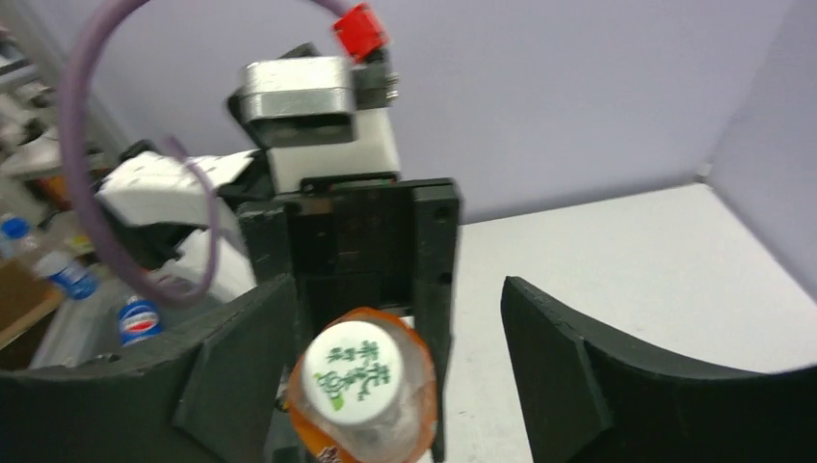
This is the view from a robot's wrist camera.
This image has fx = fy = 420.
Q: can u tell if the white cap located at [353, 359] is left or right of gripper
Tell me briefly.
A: Left!
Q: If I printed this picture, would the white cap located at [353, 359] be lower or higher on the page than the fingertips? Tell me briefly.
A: In the picture, the white cap located at [353, 359] appears lower than the fingertips.
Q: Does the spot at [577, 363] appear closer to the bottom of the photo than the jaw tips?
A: Yes
